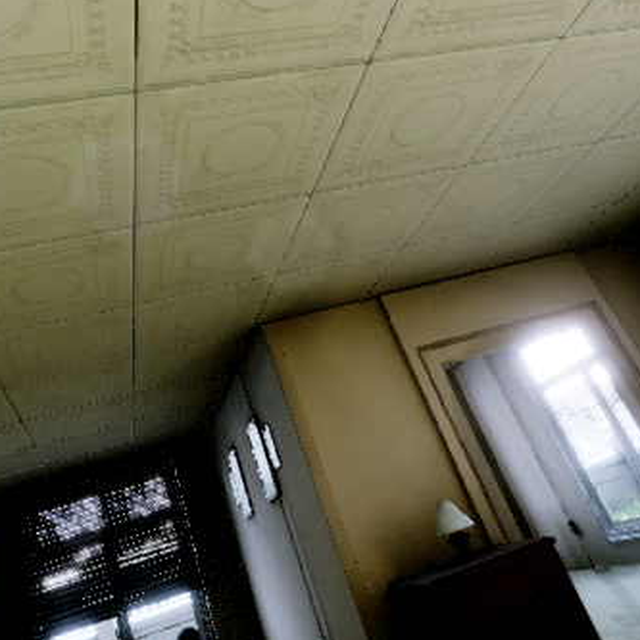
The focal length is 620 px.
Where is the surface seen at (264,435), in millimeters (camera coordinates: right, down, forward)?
(-543, 995, 5730)

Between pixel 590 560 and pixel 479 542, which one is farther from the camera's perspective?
pixel 590 560

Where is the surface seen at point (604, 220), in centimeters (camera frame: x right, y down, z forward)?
(241, -92, 573)

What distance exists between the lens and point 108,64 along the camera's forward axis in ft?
6.49

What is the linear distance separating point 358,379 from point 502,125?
2.37m

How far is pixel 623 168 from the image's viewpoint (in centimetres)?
474

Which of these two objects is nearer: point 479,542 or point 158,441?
point 479,542

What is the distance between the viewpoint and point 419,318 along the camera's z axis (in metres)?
5.46

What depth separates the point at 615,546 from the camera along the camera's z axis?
8.02m

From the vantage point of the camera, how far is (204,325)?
4.71 meters

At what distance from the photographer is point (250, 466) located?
21.5ft

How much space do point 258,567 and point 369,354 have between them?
338 cm

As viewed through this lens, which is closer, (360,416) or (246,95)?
(246,95)

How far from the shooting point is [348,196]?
3.59 metres

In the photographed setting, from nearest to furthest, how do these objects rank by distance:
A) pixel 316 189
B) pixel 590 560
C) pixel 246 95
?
1. pixel 246 95
2. pixel 316 189
3. pixel 590 560

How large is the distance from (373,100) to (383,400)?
2.84 meters

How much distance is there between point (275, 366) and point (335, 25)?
3.14 metres

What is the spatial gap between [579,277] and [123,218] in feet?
15.0

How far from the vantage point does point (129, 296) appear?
377 cm

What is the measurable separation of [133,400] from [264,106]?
13.3 ft

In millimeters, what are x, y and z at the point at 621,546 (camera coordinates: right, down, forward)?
(3219, 2398, 7944)

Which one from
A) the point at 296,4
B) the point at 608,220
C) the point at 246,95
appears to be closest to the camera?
the point at 296,4

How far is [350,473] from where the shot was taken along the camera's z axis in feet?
15.8
